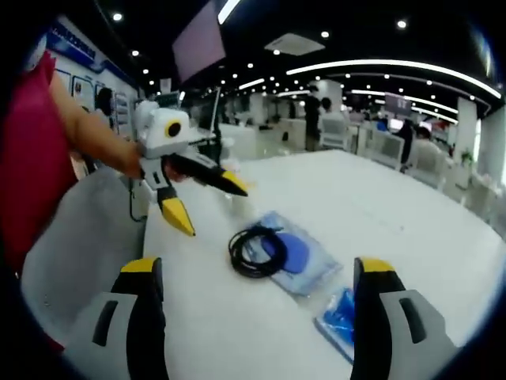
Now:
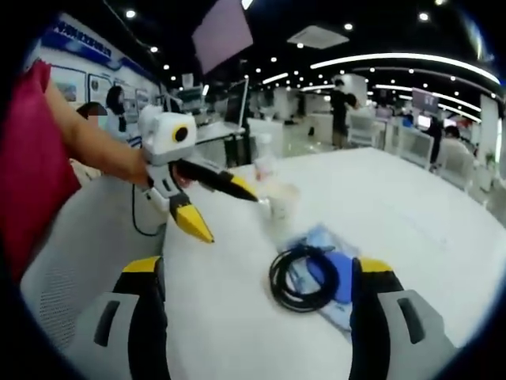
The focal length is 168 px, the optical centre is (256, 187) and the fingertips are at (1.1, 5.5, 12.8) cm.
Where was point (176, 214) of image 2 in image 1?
[162, 206]
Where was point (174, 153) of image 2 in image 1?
[167, 148]
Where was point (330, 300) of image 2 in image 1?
[280, 269]
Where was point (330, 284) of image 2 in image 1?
[280, 257]
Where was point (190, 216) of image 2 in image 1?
[175, 209]
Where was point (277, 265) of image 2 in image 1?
[236, 242]
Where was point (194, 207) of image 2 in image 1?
[179, 200]
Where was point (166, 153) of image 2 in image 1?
[159, 147]
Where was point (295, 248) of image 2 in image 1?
[251, 229]
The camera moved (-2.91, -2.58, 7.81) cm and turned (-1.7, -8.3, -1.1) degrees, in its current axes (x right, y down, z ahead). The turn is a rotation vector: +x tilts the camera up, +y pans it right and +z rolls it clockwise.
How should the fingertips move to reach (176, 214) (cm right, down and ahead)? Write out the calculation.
In image 1: (162, 206)
Lens distortion: too large to triangulate
Estimated depth ≈ 16.6 cm
Right of the camera ≈ -8.6 cm
Down from the camera ≈ 3.0 cm
From the fingertips = (right, down, depth) − fingertips = (-8.6, 3.0, 16.6) − (1.1, 5.5, 12.8) = (-9.7, -2.5, 3.8) cm
Would closing now pinch that exact spot? no
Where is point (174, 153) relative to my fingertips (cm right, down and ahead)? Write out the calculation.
In image 1: (167, 148)
Lens distortion: too large to triangulate
Estimated depth ≈ 21.5 cm
Right of the camera ≈ -11.6 cm
Down from the camera ≈ -4.7 cm
From the fingertips = (right, down, depth) − fingertips = (-11.6, -4.7, 21.5) − (1.1, 5.5, 12.8) = (-12.7, -10.2, 8.7) cm
Would closing now pinch that exact spot? no
